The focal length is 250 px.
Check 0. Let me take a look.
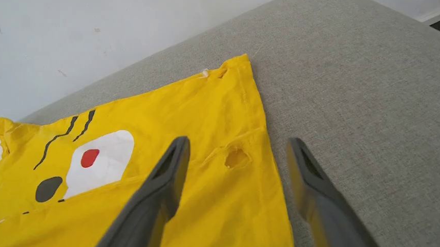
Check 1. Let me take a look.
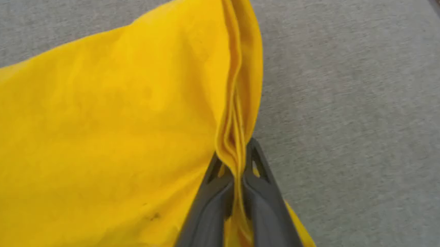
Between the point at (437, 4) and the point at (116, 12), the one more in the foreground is the point at (116, 12).
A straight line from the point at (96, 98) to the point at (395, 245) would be 181 mm long.
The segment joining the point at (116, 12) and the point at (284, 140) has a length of 130 mm.
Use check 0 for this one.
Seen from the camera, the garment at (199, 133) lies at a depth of 249 mm.
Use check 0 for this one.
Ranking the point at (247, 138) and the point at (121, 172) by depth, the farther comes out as the point at (121, 172).
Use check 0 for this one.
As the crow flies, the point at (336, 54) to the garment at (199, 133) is 175 mm.
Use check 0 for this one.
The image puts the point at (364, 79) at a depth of 233 mm.
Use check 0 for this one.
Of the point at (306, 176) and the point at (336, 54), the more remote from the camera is the point at (336, 54).
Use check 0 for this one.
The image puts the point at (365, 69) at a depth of 242 mm.
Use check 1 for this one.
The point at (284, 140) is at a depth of 140 mm.
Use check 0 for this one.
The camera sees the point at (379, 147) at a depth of 188 mm.
